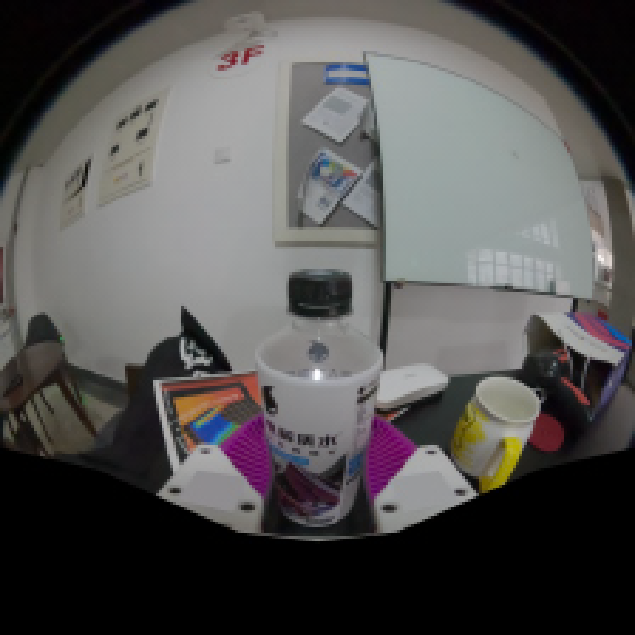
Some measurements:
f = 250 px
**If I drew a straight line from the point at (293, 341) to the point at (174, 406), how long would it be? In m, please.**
about 0.270m

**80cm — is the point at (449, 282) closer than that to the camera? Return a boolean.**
true

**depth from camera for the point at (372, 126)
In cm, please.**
about 78.8cm

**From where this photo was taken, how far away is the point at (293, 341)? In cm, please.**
about 9.8cm

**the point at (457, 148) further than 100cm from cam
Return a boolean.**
false

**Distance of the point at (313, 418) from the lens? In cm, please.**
about 8.9cm

